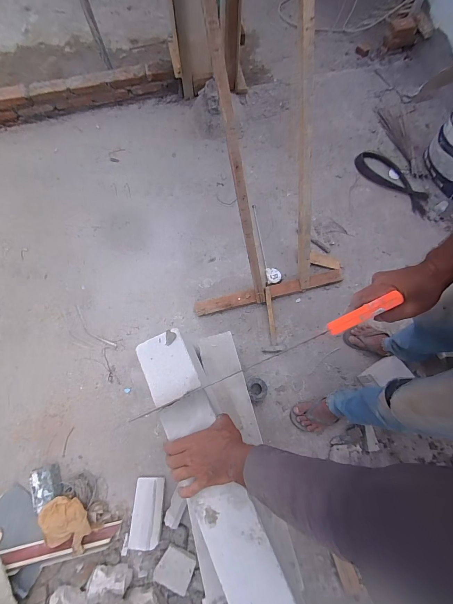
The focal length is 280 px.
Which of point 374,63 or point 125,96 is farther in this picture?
point 374,63

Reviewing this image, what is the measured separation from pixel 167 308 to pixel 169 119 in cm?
113.5

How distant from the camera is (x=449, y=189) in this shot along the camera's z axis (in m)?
1.379

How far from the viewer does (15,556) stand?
90.5 cm

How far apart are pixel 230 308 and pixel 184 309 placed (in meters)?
0.204

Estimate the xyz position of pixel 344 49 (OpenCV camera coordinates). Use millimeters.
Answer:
(749, -1597, 1763)

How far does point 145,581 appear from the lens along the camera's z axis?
918 mm

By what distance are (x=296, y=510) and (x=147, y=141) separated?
1731 mm

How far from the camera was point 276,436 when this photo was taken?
107.3 centimetres

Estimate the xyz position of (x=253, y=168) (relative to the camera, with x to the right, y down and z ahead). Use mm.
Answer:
(140, -696, 1451)

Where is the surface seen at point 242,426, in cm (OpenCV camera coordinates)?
(4.0, 31.9, 71.3)

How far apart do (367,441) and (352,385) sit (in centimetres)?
20.8

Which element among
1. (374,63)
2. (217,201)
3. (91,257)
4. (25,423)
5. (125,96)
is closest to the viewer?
(25,423)

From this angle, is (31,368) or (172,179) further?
(172,179)

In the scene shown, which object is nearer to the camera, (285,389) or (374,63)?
(285,389)

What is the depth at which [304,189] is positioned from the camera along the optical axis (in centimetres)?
100.0

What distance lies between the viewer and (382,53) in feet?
5.623

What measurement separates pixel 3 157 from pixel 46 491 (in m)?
1.685

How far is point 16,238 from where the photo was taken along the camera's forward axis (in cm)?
132.9

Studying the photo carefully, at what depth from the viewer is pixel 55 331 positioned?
1170mm

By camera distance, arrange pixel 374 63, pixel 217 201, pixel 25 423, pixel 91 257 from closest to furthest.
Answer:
1. pixel 25 423
2. pixel 91 257
3. pixel 217 201
4. pixel 374 63

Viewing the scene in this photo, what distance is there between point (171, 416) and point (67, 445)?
0.776 m

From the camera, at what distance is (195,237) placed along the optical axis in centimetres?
135.2
